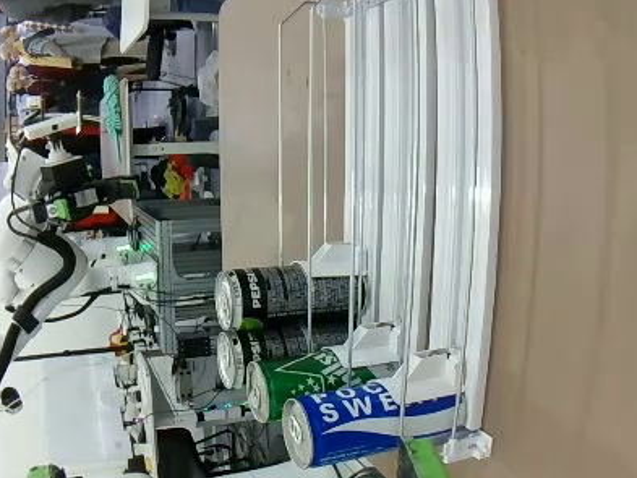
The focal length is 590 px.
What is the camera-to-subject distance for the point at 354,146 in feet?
1.867

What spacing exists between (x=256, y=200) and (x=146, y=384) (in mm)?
1993

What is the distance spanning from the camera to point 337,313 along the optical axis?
1.851ft

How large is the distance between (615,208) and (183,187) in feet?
14.464

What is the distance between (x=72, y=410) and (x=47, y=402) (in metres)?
0.201

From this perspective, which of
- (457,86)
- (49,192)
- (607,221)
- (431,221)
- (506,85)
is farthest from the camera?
(49,192)

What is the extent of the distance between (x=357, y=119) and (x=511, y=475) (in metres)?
0.341

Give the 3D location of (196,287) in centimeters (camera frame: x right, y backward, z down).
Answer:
(-57.6, -276.4, 22.7)

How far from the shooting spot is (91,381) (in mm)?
2827

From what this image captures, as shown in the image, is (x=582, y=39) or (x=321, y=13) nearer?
(x=582, y=39)

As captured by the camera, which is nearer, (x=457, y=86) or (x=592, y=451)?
(x=592, y=451)

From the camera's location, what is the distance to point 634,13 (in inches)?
11.29

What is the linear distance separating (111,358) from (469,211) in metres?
3.176

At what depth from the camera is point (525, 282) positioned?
15.25 inches

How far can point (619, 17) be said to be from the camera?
11.68 inches

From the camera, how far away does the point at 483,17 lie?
393 millimetres

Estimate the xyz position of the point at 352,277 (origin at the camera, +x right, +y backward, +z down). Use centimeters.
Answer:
(3.1, -54.1, 3.5)

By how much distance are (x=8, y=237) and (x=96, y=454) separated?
2.177 meters

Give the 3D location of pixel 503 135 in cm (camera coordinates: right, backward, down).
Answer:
(12.9, -39.8, -7.4)

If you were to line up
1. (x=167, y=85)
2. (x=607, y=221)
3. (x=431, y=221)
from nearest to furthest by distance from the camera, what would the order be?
1. (x=607, y=221)
2. (x=431, y=221)
3. (x=167, y=85)

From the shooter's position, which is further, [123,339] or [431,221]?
[123,339]

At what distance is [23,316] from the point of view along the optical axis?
2.370 feet

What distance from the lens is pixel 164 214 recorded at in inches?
110.76
